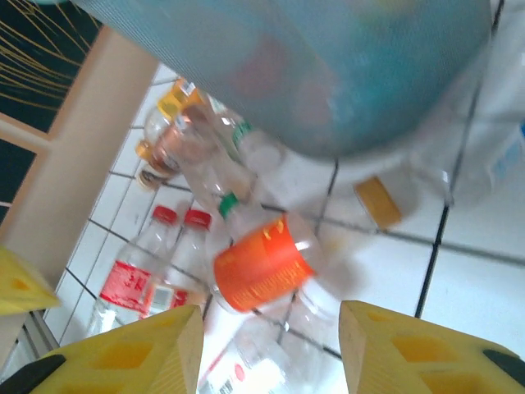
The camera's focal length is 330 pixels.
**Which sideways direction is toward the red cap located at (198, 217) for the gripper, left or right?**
left

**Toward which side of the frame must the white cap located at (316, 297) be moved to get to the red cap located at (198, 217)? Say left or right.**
left

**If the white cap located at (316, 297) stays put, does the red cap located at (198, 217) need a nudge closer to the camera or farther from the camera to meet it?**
closer

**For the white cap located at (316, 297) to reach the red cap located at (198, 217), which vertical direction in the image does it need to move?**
up

